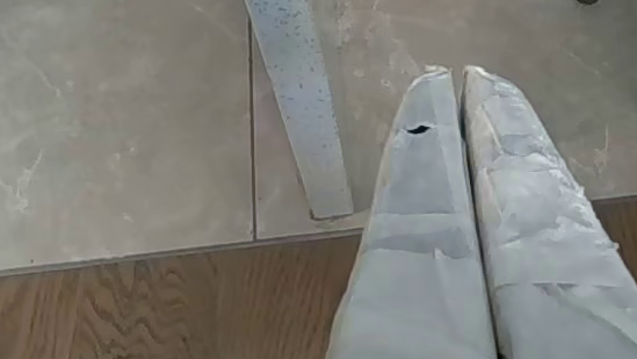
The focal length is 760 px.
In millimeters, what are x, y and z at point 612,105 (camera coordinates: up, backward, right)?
(80, -795, 319)

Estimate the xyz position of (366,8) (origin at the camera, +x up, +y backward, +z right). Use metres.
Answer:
(0.202, -0.889, 0.057)

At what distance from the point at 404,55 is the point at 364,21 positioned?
0.221ft

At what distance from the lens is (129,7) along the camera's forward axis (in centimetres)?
92.6

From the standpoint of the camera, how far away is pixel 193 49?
34.87 inches

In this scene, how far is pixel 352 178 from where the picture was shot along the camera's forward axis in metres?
0.80

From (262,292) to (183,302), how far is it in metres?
0.07

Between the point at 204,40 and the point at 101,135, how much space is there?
0.16 meters

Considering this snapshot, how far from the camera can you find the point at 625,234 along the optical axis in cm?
73.2

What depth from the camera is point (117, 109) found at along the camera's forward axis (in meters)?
0.86

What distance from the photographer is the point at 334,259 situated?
752mm

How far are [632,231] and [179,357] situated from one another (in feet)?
1.48

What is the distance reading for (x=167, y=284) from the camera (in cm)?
75.9

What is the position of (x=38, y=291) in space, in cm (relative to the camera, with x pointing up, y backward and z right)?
(-10.7, -77.2, -26.9)

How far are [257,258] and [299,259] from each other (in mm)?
42

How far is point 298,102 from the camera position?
58.1 cm

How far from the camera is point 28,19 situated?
93.4 cm
